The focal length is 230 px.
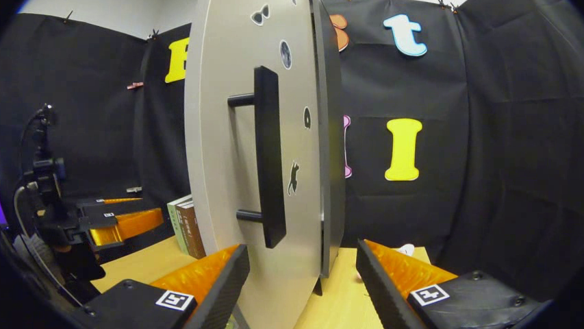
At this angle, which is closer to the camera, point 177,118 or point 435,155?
point 435,155

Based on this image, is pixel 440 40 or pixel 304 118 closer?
pixel 304 118

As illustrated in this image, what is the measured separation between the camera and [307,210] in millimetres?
330

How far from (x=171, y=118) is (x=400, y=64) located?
107.4cm

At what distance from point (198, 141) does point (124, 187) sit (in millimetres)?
1140

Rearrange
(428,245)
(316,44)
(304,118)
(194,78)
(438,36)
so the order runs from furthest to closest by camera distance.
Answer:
(428,245) > (438,36) > (316,44) > (304,118) > (194,78)

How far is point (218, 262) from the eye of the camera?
0.377 ft

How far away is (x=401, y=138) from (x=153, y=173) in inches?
47.41

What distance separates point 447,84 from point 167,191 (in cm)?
142.6

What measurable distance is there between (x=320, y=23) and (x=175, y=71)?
884 millimetres

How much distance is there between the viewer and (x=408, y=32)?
65.8 cm

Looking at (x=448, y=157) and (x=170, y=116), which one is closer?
(x=448, y=157)

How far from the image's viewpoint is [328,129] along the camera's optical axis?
39.3 cm

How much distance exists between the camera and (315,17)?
1.155 ft

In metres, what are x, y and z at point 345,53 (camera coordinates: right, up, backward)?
(0.211, 0.493, -0.751)

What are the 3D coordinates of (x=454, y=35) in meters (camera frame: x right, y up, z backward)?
(0.714, 0.615, -0.597)

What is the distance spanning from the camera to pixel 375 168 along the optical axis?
80.9 cm

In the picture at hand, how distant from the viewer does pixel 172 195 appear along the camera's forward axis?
1.023 metres

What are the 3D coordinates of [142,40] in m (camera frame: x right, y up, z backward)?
(-0.964, 0.853, -0.937)

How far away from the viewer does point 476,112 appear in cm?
62.1

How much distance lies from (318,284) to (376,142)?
59.5 cm

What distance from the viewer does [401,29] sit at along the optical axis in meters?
0.663

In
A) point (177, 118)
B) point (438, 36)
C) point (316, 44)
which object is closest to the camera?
point (316, 44)
